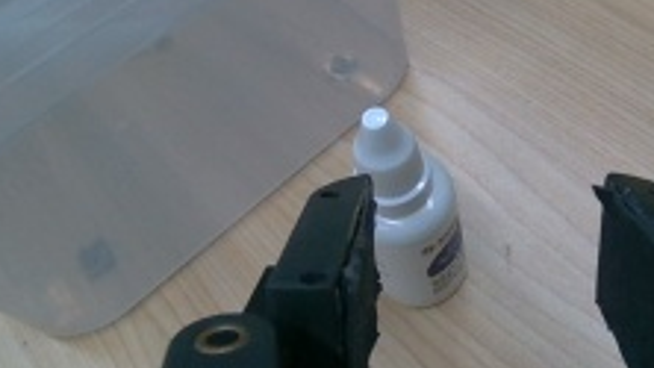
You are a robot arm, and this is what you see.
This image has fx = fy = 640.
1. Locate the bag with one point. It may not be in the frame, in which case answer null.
null
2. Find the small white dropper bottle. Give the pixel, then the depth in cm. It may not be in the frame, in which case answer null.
(410, 219), 16.7 cm
